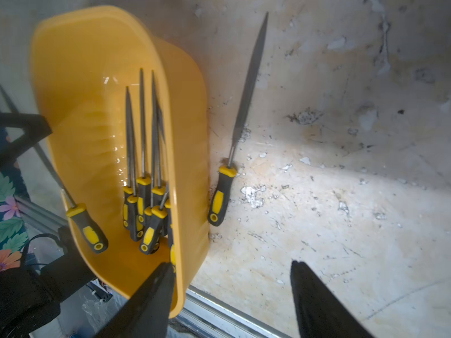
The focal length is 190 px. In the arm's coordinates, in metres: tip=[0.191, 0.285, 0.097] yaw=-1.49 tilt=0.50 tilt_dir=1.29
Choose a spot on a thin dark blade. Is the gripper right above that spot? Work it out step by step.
Thin dark blade: at (258, 48)
Going straight down, the gripper lands at: (275, 200)
Offset right in the picture ≈ -0.021 m
Offset up in the picture ≈ 0.114 m
Picture right, in the arm's axes = (cos(yaw), sin(yaw)) = (cos(-1.49), sin(-1.49)) = (0.081, -0.997)
Picture up, in the arm's axes = (-sin(yaw), cos(yaw)) = (0.997, 0.081)
Move = offset right × picture right + offset up × picture up = -0.021 × (0.081, -0.997) + 0.114 × (0.997, 0.081) = (0.112, 0.030) m
Target = tip + move = (0.191, 0.285) + (0.112, 0.030) = (0.303, 0.315) m
Distance to move = √(0.112² + 0.030²) = 0.116 m
Lined up (within 0.02 m)? 0.116 ≥ 0.02, so no
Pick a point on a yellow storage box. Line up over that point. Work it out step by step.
Yellow storage box: at (93, 46)
Going straight down, the gripper lands at: (275, 200)
Offset right in the picture ≈ -0.168 m
Offset up in the picture ≈ 0.124 m
Picture right, in the arm's axes = (cos(yaw), sin(yaw)) = (cos(-1.49), sin(-1.49)) = (0.081, -0.997)
Picture up, in the arm's axes = (-sin(yaw), cos(yaw)) = (0.997, 0.081)
Move = offset right × picture right + offset up × picture up = -0.168 × (0.081, -0.997) + 0.124 × (0.997, 0.081) = (0.110, 0.178) m
Target = tip + move = (0.191, 0.285) + (0.110, 0.178) = (0.301, 0.463) m
Distance to move = √(0.110² + 0.178²) = 0.209 m
Already lined up (within 0.02 m)? 0.209 ≥ 0.02, so no
